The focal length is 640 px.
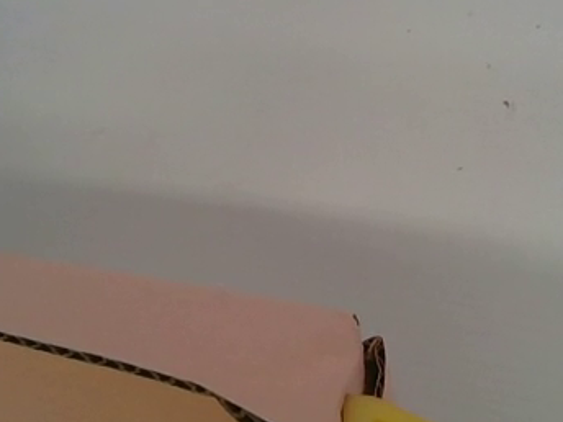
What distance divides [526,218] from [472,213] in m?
0.019

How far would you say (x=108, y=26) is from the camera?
0.307m

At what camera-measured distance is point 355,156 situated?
245 millimetres

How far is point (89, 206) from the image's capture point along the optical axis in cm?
25.6

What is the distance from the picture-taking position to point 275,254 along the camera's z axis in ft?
0.757

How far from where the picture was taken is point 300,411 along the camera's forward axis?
8.2cm

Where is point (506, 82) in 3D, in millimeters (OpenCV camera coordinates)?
(90, -51, 250)

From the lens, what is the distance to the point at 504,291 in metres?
0.208

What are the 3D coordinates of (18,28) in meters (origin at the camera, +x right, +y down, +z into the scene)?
(-0.129, -0.090, 0.319)

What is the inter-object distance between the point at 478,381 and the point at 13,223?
18.5cm

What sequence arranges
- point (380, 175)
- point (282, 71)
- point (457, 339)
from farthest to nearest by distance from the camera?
point (282, 71)
point (380, 175)
point (457, 339)

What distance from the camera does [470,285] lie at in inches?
8.32

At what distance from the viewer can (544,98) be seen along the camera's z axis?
0.242 meters

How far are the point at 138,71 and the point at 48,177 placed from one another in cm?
6.2

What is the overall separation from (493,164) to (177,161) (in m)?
0.123

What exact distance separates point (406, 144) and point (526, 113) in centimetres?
4.8

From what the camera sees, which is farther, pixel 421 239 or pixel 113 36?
pixel 113 36

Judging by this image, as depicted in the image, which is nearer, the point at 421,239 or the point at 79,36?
the point at 421,239

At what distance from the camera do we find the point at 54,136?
279mm

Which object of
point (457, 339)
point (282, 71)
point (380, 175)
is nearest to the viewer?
point (457, 339)

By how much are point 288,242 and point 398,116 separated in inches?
2.68

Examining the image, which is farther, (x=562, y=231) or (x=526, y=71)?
(x=526, y=71)

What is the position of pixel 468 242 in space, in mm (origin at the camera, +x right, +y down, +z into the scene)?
(65, 11, 219)
